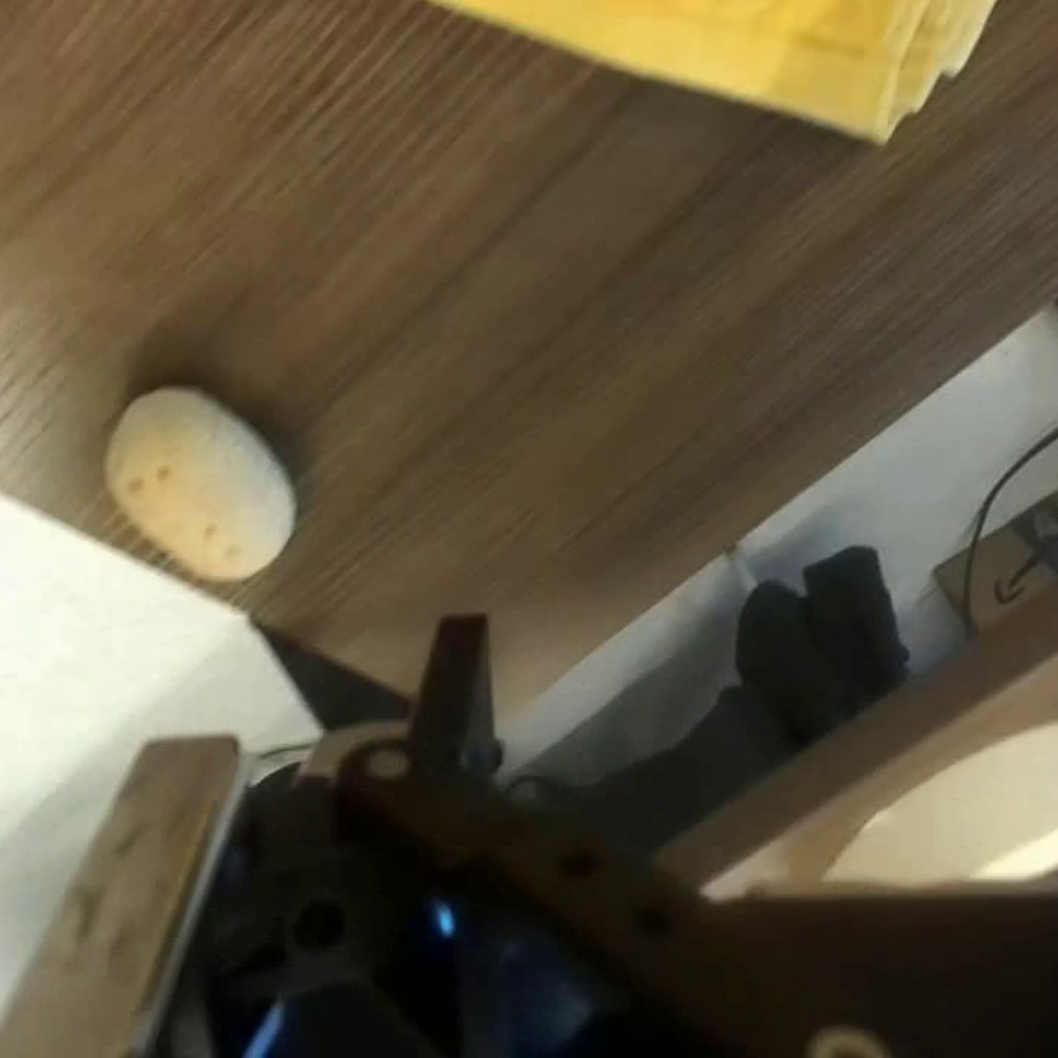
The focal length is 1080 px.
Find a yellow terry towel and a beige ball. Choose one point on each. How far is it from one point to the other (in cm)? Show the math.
Yellow terry towel: at (836, 60), depth: about 24.5 cm
Beige ball: at (197, 475), depth: about 26.4 cm
Gap across the image: about 17.9 cm
Depth gap = 26.4 - 24.5 = 1.9 cm
Straight-line distance = sqrt(gap across the image^2 + depth gap^2) = sqrt(17.9^2 + 1.9^2) = 18.0 cm
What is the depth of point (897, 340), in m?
0.326
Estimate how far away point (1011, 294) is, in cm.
32.6
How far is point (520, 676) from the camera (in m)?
0.387
